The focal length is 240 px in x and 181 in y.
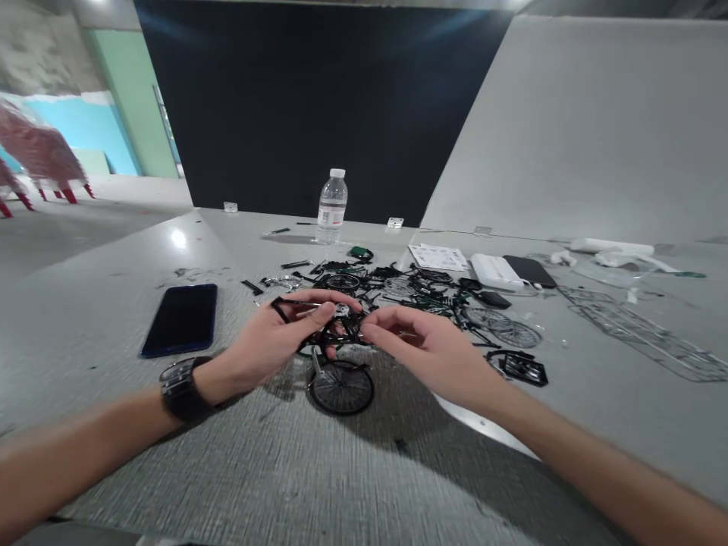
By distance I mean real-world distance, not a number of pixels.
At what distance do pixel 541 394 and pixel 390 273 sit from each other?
0.978ft

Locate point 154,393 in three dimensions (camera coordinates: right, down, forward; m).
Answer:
(-0.154, 0.119, 0.151)

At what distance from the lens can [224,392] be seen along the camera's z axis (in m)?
0.18

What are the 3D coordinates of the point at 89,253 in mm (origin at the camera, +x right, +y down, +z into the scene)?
(-579, -55, 399)

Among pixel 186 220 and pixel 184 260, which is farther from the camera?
pixel 186 220

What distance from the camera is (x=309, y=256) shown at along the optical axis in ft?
1.68

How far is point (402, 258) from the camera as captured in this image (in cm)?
57.7

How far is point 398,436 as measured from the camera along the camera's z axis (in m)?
0.22

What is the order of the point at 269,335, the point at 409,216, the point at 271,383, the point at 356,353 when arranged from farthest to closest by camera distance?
the point at 409,216
the point at 356,353
the point at 271,383
the point at 269,335

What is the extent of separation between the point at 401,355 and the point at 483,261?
17.75 inches

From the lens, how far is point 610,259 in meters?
0.76

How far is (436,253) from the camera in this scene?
0.64m

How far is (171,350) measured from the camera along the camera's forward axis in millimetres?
240

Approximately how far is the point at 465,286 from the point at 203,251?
55.4 centimetres

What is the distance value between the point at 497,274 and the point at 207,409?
532 millimetres

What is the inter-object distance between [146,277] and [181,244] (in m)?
0.17

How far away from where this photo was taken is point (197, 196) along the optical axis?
70.8cm

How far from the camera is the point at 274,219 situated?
0.72 metres

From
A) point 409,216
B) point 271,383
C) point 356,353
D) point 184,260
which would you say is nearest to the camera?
point 271,383

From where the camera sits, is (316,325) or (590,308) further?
(590,308)

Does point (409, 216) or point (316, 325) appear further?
point (409, 216)

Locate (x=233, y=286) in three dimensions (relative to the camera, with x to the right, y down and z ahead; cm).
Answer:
(-22.2, 3.2, 37.1)

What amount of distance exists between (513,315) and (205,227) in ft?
2.44
